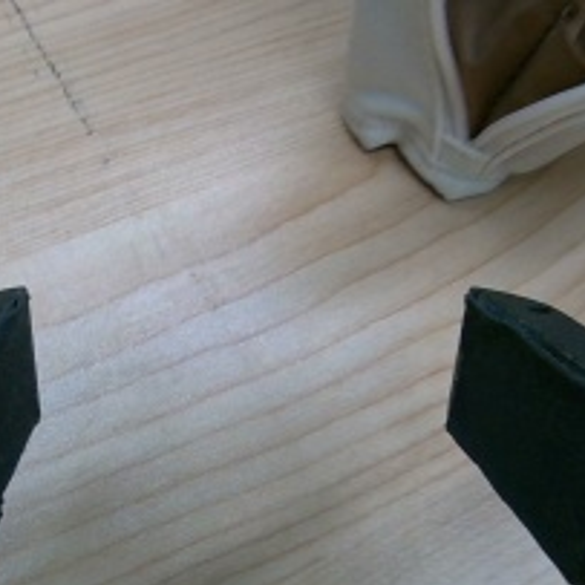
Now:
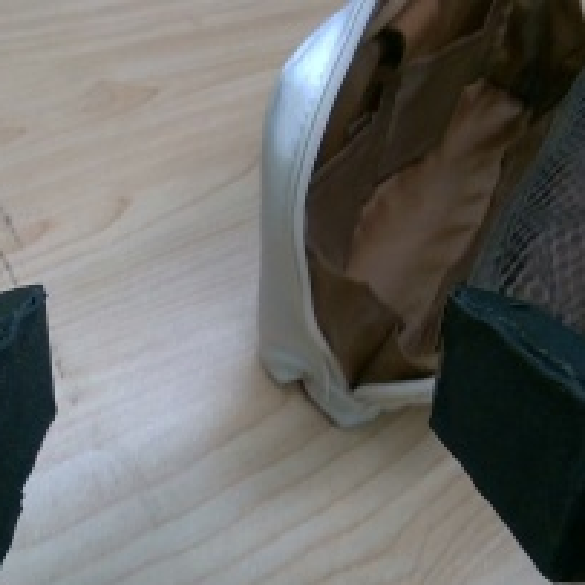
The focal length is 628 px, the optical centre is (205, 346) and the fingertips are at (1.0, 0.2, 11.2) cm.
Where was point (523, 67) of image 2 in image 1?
out of view
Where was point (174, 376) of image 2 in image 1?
[233, 136]
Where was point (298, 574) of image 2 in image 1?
[395, 369]
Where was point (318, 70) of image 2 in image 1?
out of view
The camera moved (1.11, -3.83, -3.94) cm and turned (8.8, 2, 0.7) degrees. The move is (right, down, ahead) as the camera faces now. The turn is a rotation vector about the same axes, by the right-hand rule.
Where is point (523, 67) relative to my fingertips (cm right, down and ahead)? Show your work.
Match in image 1: out of view, so can't triangulate
Depth by eye: about 28.6 cm
Right of the camera: about 14.6 cm
Down from the camera: about -12.8 cm
From the fingertips = (right, down, depth) - fingertips = (14.6, -12.8, 28.6) - (1.0, 0.2, 11.2) = (13.6, -13.0, 17.4) cm
If I closed now, would that point be between the fingertips? no
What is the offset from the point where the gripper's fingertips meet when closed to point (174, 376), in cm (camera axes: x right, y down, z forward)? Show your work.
Match in image 1: (233, 136)
Lens distortion: small
With the camera's turn undone = (233, 136) rotated by (-8.8, -2, -0.7) degrees = (208, 239)
Shift in y = 239 - 376 = -137 px
Pixels from centre = 239 - 346 = -107 px
Depth = (focal length * move down - pixels from centre * move ahead) / shift = (628 * (-3.83) - (-107) * (-3.94)) / (-137) = (-2405.24 - 421.58) / (-137) = -2826.82 / (-137) = 20.6 cm
Right of the camera = (x - centre x) * depth / focal length = (174 - 205) * 20.6 / 628 = -1.0 cm
Down from the camera = (y - centre y) * depth / focal length = (376 - 346) * 20.6 / 628 = 1.0 cm
From the fingertips = (right, down, depth) - fingertips = (-1.0, 1.0, 20.6) - (1.0, 0.2, 11.2) = (-2.0, 0.8, 9.4) cm
If I closed now, would that point be between the fingertips? no
